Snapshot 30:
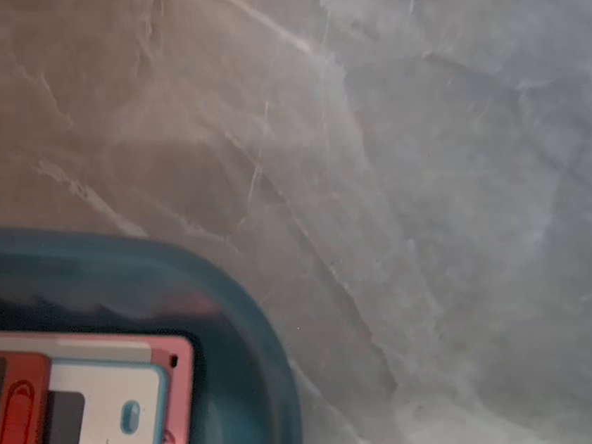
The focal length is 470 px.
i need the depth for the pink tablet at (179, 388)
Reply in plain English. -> Roughly 0.164 m.
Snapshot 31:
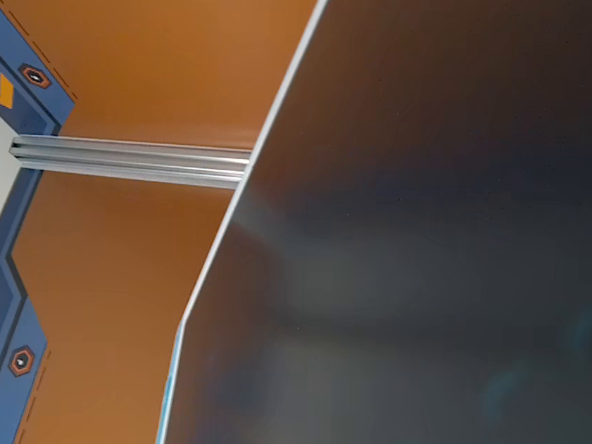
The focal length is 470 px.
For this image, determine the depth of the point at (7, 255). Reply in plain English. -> Approximately 0.752 m.
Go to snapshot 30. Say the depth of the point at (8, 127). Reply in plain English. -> 0.235 m.
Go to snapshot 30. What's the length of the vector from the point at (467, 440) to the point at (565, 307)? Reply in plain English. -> Best guess: 0.065 m.
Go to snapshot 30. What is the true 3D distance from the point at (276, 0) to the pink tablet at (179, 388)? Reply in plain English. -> approx 0.192 m
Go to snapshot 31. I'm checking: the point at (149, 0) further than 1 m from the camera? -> No
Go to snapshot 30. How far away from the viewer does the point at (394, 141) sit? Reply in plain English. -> 0.228 m or so.
